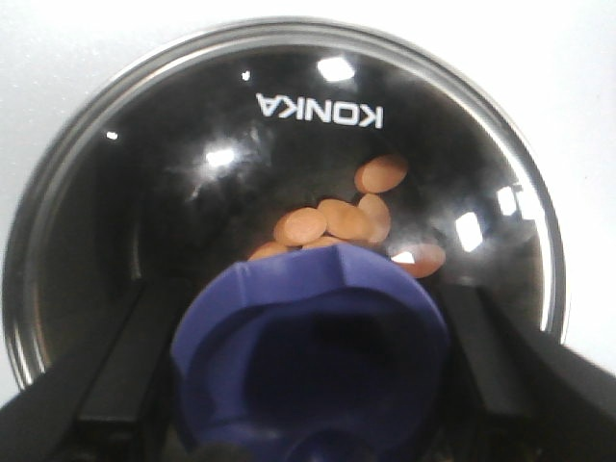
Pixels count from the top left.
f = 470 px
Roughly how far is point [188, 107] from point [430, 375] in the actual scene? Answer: Approximately 10.7 centimeters.
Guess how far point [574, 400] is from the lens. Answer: Approximately 7.1 centimeters.
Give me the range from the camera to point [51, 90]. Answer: Approximately 21.7 centimeters.
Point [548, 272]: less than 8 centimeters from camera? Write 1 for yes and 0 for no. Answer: 0
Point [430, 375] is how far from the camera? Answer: Approximately 9.1 centimeters.
